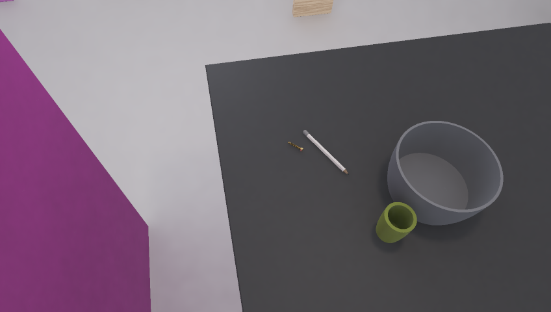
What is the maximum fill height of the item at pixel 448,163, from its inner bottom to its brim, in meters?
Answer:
0.077
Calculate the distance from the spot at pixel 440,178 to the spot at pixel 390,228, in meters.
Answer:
0.168
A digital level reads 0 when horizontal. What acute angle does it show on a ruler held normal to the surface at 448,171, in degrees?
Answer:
90
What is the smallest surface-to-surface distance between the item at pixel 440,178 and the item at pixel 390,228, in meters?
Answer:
0.009
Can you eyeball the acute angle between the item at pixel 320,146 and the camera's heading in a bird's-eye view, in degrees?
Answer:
43
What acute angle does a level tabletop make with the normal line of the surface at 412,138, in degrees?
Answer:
5
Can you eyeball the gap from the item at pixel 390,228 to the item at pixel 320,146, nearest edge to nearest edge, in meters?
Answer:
0.091
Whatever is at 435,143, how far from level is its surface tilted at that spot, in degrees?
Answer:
80
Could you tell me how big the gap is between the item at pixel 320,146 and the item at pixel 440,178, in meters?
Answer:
0.063
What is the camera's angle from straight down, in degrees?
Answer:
31
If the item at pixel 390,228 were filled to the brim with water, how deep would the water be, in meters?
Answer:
0.054
